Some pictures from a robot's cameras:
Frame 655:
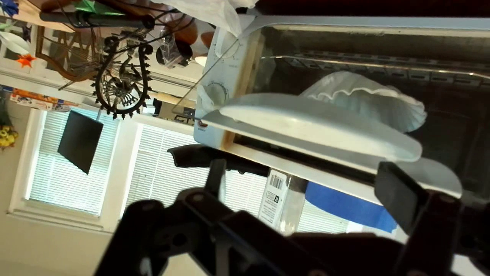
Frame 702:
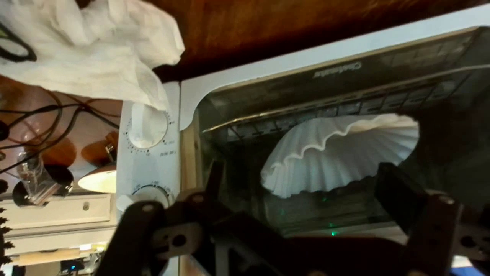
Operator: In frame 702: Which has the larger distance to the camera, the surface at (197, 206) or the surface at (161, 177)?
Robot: the surface at (161, 177)
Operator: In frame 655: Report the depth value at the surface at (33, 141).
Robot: 2.23 meters
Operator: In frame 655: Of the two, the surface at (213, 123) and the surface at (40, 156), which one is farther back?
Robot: the surface at (40, 156)
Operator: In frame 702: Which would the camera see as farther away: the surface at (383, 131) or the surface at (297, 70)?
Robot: the surface at (383, 131)
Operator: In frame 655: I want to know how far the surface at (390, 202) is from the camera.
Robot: 0.14 meters
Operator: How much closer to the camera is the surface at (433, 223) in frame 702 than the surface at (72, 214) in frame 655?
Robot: 2.21 meters
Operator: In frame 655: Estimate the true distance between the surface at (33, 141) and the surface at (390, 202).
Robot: 2.74 meters
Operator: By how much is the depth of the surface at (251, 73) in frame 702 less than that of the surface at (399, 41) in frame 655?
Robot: 0.05 meters
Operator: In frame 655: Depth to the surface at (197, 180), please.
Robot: 2.39 meters
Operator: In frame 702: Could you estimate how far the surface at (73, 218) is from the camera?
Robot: 1.48 meters
